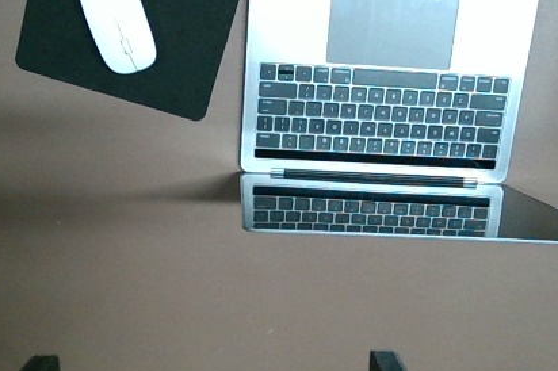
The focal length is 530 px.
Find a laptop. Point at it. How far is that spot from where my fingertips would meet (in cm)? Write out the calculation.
Where the fingertips would meet: pixel (217, 365), depth ≈ 16.4 cm
Laptop: pixel (383, 85), depth ≈ 56.3 cm
Ahead = object depth - fingertip depth = 56.3 - 16.4 = 39.9 cm
Right of the fingertips ≈ 15.3 cm
Down from the fingertips ≈ -14.9 cm
Distance = √(ahead² + right² + down²) = √(39.9² + 15.3² + (-14.9)²) = 45.3 cm
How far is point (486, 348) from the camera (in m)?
0.655
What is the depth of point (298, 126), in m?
0.571
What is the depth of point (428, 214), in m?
0.466
